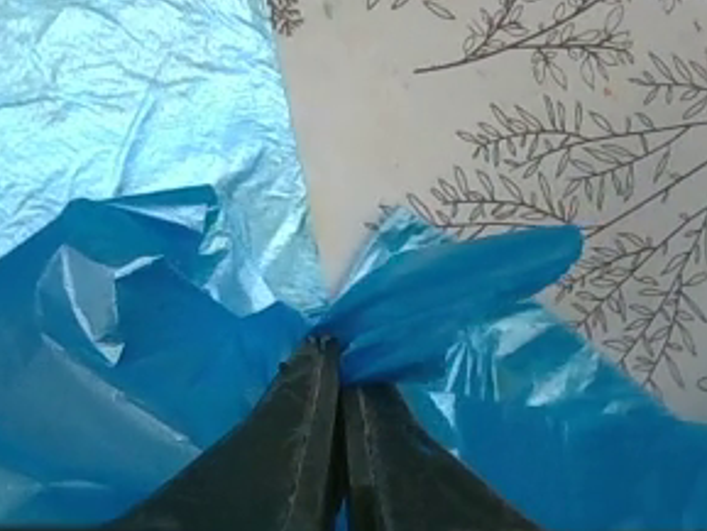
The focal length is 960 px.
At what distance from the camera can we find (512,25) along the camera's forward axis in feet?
0.660

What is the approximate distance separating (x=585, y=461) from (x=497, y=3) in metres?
0.098

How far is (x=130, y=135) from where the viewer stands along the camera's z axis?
0.569 feet

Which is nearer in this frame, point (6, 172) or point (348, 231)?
point (6, 172)

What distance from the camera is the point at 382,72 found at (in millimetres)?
191

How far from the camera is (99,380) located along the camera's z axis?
0.528 ft

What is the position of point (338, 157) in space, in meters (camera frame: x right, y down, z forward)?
(-0.003, -0.021, 0.188)

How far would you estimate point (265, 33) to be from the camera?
0.597ft

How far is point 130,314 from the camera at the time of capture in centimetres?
16.7

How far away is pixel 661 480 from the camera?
0.681ft

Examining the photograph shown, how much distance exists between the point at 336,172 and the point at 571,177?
54 mm

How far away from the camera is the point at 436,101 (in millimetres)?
195

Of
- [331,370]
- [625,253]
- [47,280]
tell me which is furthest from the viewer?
[625,253]

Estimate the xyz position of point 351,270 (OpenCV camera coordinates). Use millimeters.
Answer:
(0, 1, 188)

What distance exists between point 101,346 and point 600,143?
11.4 cm

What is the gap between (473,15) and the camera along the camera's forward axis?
19.8cm

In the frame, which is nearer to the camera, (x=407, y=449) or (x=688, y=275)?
(x=407, y=449)

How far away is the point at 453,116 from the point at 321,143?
29 mm

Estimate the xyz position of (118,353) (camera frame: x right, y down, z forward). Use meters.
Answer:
(-0.040, 0.015, 0.164)

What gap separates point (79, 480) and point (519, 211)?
103 mm

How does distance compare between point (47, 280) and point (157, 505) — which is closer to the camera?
point (157, 505)

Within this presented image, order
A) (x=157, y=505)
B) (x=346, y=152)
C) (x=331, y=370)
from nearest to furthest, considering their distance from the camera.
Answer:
(x=157, y=505), (x=331, y=370), (x=346, y=152)

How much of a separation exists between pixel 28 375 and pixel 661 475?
133 millimetres
